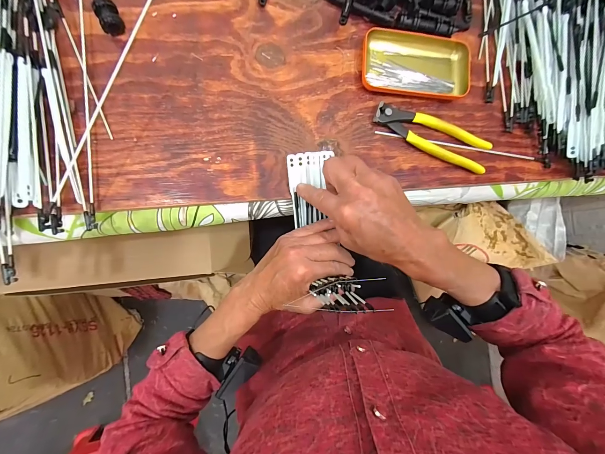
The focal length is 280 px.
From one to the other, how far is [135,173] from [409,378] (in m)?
0.367

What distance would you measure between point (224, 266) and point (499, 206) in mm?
509

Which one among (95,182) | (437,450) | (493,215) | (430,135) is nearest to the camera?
(437,450)

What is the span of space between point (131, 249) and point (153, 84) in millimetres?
245

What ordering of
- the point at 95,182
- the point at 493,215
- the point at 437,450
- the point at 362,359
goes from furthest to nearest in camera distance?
the point at 493,215 > the point at 95,182 > the point at 362,359 > the point at 437,450

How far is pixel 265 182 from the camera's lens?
1.128ft

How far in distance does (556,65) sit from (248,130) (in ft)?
1.349

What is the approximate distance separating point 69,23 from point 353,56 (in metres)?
0.333

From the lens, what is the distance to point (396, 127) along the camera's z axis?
362 millimetres

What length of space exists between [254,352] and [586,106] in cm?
54.7

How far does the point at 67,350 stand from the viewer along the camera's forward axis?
2.405 ft

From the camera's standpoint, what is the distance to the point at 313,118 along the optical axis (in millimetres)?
357

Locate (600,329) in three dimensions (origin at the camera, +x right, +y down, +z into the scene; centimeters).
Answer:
(77.0, 26.5, 69.0)

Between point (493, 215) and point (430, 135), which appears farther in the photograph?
point (493, 215)

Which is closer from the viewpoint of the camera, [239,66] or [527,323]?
[527,323]

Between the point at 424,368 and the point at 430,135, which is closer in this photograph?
the point at 424,368

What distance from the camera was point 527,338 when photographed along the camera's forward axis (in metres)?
0.288

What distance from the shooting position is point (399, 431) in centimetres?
19.2

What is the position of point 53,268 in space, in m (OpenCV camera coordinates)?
(-0.365, 0.062, 0.413)

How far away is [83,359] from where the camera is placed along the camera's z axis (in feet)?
2.561

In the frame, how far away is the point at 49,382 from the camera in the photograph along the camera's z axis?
649mm

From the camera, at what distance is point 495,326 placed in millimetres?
292

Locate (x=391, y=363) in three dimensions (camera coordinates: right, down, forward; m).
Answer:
(0.089, 0.137, 0.270)
